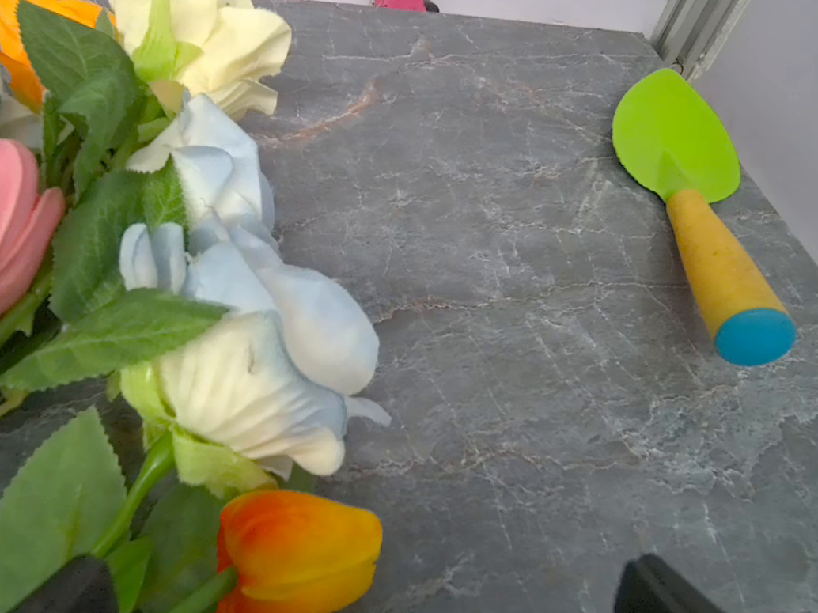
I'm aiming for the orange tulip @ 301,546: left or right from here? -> left
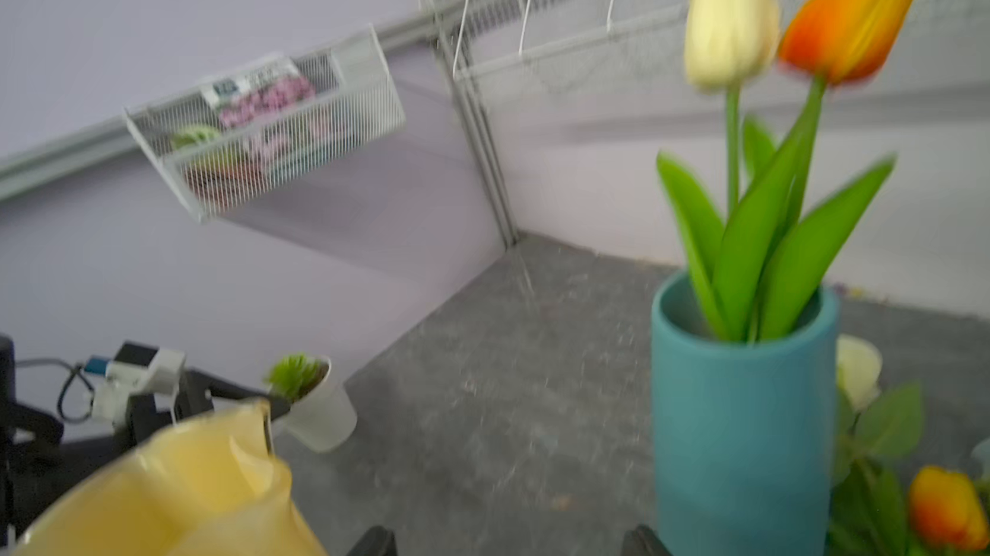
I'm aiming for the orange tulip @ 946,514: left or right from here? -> right
